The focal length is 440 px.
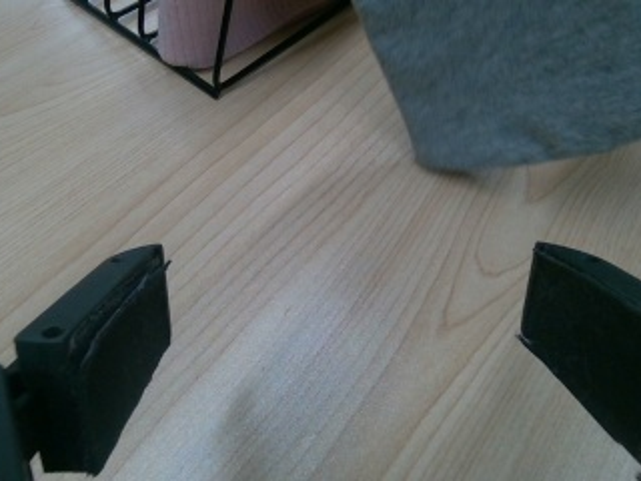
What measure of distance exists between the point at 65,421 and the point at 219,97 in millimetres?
185

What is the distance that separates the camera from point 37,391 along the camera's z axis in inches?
2.44

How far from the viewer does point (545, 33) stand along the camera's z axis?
14.5 centimetres

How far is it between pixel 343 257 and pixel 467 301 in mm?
49

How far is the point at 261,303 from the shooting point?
6.37 inches

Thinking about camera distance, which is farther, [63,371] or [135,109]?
[135,109]

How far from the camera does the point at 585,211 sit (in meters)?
0.186

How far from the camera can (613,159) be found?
0.200m

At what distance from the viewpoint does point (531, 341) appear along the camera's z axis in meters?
0.101

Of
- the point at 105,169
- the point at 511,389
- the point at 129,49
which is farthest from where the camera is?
the point at 129,49

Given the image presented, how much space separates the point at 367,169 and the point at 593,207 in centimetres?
9.6

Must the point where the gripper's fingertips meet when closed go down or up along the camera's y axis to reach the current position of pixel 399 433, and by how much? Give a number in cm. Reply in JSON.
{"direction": "down", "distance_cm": 5.6}

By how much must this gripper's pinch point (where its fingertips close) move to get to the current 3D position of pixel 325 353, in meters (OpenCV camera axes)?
(-0.003, 0.033, 0.040)

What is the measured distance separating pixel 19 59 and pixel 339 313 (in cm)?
23.1

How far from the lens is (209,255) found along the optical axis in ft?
0.563

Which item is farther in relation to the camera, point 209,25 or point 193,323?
point 209,25

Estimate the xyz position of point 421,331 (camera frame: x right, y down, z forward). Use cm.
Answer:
(3.6, 3.3, 15.8)

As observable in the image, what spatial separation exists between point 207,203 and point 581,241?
0.154m

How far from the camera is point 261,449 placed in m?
0.137

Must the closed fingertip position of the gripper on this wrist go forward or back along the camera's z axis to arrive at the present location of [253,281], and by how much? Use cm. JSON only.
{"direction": "forward", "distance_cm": 5.3}

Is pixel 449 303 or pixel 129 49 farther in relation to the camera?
pixel 129 49

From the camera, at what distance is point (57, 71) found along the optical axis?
228mm

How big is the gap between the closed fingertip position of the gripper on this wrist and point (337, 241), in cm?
6.3

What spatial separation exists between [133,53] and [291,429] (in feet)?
0.703

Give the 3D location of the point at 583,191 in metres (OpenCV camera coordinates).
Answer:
(0.113, -0.021, 0.191)

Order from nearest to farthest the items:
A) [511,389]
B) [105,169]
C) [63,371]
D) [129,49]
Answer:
[63,371] < [511,389] < [105,169] < [129,49]

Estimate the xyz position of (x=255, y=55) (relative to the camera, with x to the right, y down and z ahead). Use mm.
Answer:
(-36, -101, 234)
